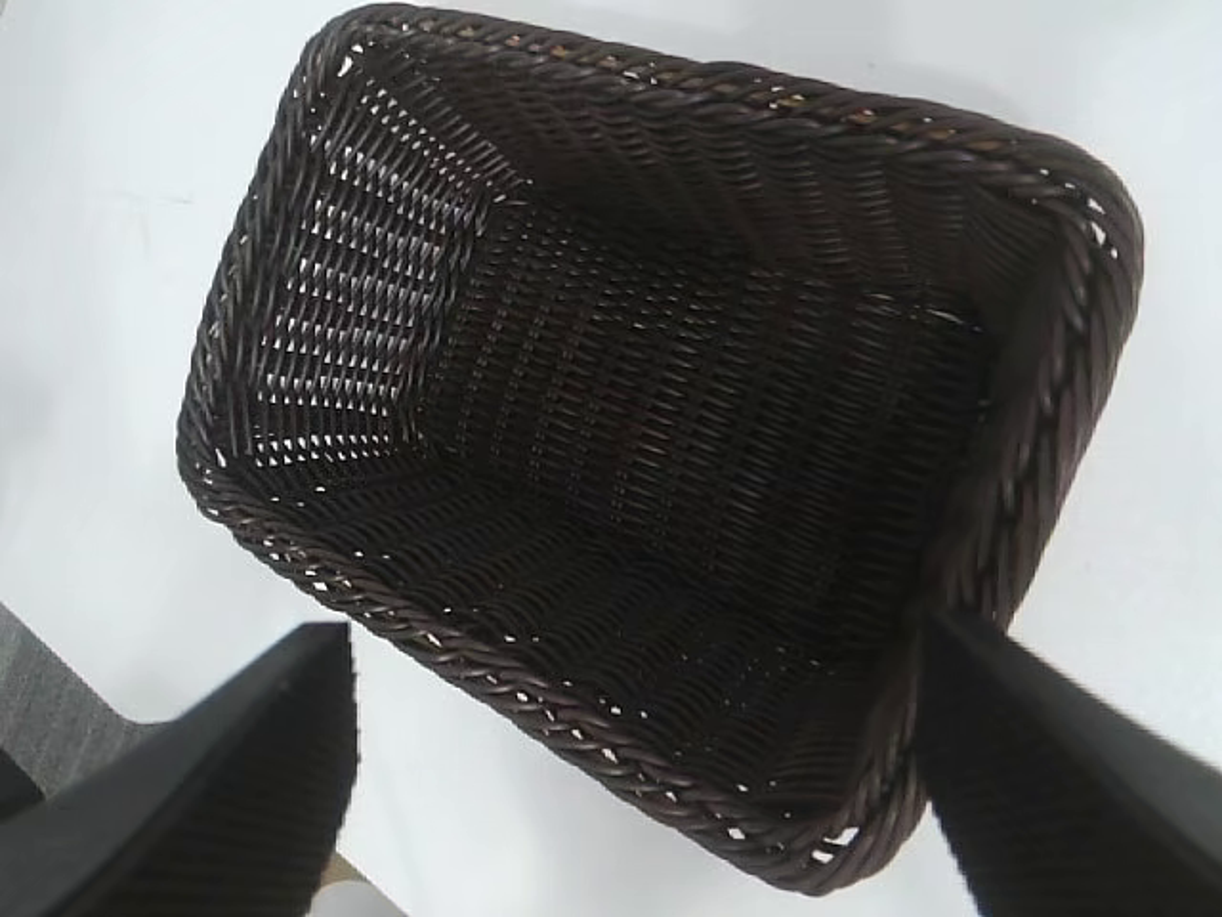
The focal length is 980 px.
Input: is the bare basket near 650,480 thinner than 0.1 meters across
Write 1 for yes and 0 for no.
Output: 0
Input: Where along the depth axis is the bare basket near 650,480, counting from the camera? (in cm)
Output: around 36.7 centimeters
